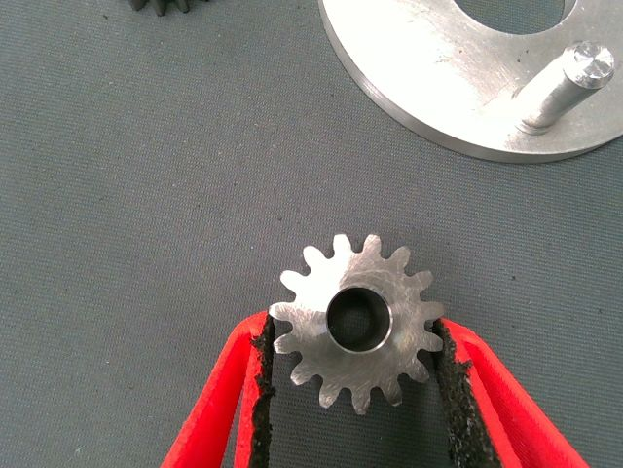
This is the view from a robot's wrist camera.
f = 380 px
is the camera less than 4 cm away from the held gear at <302, 319>
No.
Camera-to-point at <51, 434> range?
About 10.0 cm.
Please report the distance between the lens and the point at <425, 447>.
About 10.5 cm.
What's the z-distance of the point at <109, 331> from the camera?
About 10.6 cm.
Range to the point at <48, 372>?
About 10.3 cm.
Give me the range from the camera to the point at <132, 332>.
About 10.6 cm.
Give the depth of the point at <384, 99> relative to the camera.
About 11.9 cm.
